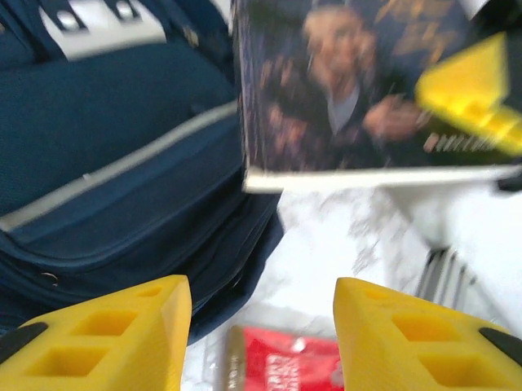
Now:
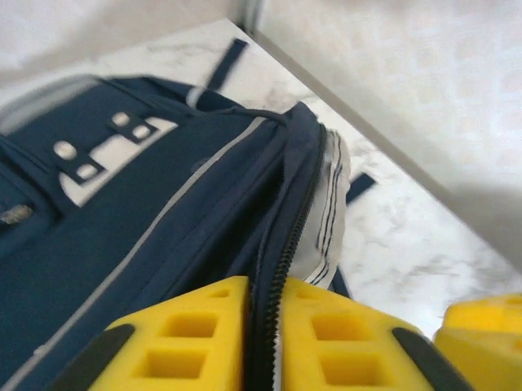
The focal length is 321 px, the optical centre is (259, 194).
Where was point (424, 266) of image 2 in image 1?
[337, 195]
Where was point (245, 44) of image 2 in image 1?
out of view
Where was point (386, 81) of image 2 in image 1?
hidden
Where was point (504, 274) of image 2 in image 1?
[388, 209]
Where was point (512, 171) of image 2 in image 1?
hidden
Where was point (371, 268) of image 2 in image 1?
[299, 190]
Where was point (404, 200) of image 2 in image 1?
hidden
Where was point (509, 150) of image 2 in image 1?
hidden
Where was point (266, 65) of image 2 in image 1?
out of view
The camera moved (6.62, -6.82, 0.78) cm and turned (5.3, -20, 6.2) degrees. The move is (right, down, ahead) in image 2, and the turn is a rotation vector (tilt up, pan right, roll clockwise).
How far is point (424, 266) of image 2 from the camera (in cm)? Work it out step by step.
Match in image 1: (337, 195)
Lens distortion: small
With the camera's turn undone = (337, 195) rotated by (-5.3, 20, -6.2) degrees = (474, 211)
Disparity in y = 211 − 266 = -55 px
Pixels from centre = 211 − 194 = 17 px
Depth = (focal length × move down − pixels from centre × move ahead) / disparity = (321 × (-6.82) − 17 × 0.78) / (-55) = (-2189.22 − 13.26) / (-55) = -2202.48 / (-55) = 40.0 cm
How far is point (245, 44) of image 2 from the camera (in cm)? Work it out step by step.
Match in image 1: out of view, so can't triangulate
Depth ≈ 54.6 cm
